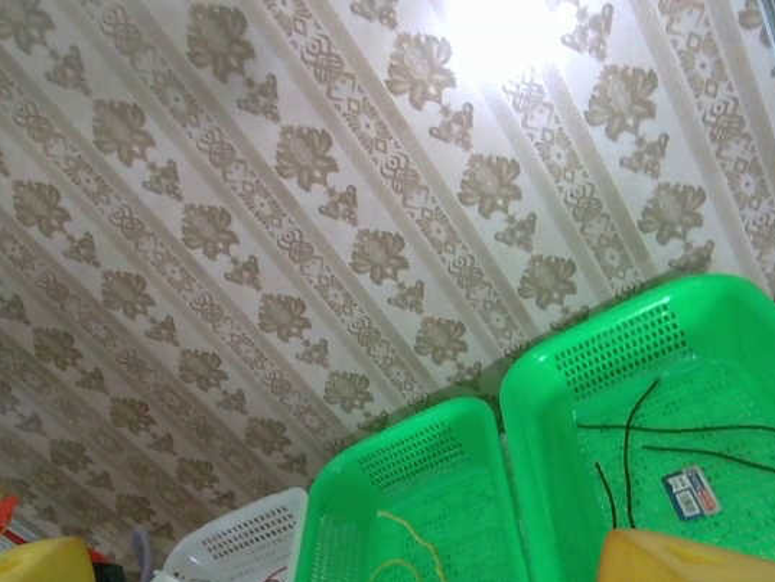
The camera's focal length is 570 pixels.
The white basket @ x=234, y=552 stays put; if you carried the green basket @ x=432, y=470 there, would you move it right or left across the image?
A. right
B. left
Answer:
B
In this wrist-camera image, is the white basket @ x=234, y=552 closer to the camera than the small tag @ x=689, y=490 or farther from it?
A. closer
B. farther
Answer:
B
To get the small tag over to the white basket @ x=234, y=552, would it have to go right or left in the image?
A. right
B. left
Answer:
B
